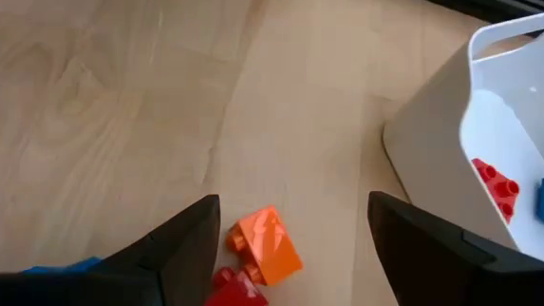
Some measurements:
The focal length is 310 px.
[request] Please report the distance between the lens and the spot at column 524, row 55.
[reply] around 206 millimeters
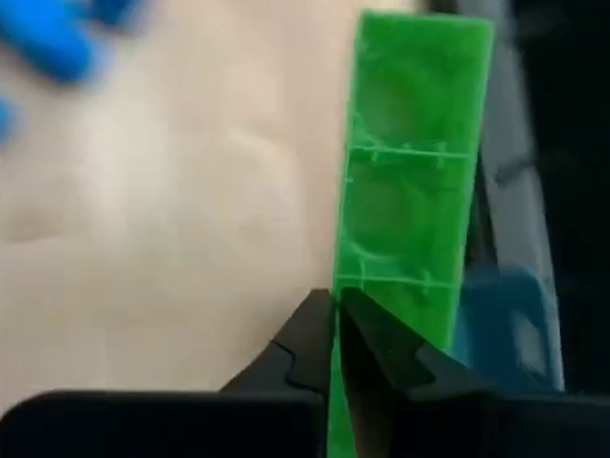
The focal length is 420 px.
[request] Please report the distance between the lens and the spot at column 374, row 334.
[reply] around 76 millimeters
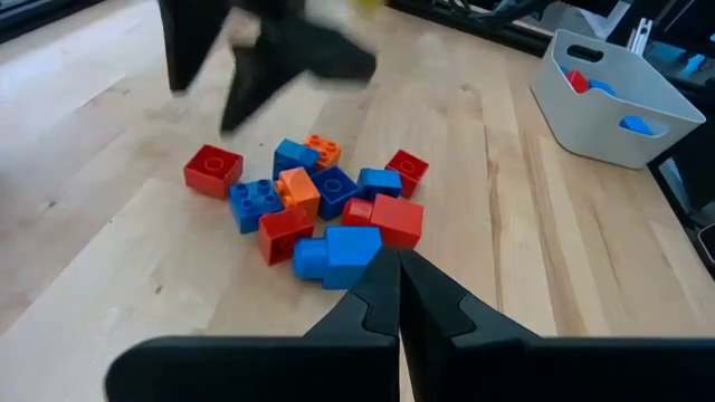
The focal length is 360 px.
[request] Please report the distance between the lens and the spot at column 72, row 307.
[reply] around 201 millimeters
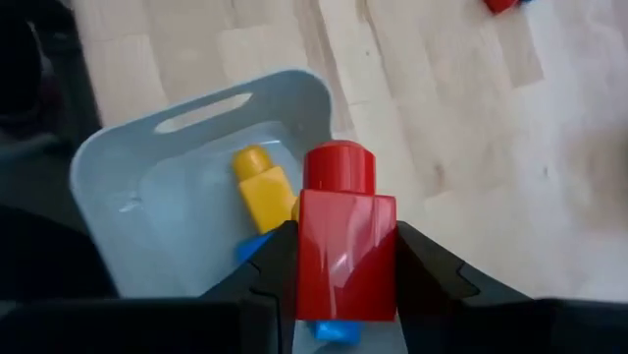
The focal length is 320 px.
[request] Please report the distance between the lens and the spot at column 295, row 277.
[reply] around 82 millimeters
